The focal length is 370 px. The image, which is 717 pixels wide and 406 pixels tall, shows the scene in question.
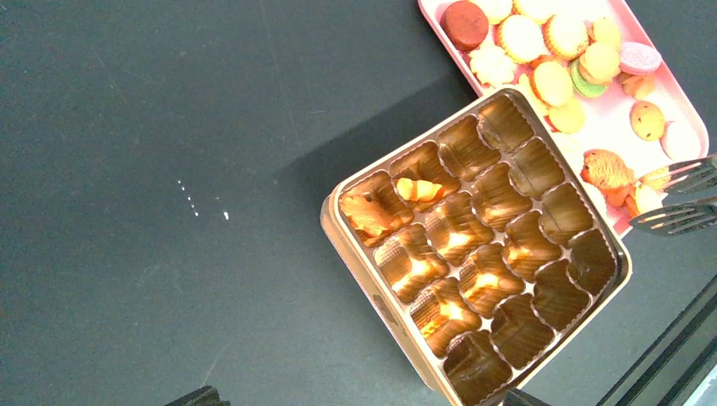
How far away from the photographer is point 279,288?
0.270 m

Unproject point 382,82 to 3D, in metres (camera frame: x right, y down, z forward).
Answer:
(0.018, -0.106, 0.316)

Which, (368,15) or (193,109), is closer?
(193,109)

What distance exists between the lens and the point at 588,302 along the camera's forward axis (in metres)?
0.271

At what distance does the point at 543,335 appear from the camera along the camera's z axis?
26.6 cm

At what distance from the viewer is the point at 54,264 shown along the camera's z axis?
0.782 feet

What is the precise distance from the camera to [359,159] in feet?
0.987

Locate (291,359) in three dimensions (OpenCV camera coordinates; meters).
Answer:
(-0.051, 0.111, 0.265)

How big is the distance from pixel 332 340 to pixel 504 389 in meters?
0.123

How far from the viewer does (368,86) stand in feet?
1.025

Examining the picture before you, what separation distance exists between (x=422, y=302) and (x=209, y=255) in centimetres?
16.4

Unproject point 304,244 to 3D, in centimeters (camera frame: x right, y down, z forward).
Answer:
(-4.3, 2.9, 28.0)

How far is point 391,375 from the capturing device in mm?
281

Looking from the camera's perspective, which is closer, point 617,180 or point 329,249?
point 329,249

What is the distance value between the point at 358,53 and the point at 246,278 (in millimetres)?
206

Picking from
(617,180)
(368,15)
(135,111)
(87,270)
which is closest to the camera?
(87,270)

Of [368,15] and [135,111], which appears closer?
[135,111]

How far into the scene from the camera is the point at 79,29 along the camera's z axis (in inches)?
10.37

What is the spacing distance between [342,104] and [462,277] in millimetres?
173

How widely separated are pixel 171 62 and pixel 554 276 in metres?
0.338

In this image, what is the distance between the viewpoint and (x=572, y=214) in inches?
11.51

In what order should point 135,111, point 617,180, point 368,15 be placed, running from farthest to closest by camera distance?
1. point 617,180
2. point 368,15
3. point 135,111

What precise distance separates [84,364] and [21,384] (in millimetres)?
34
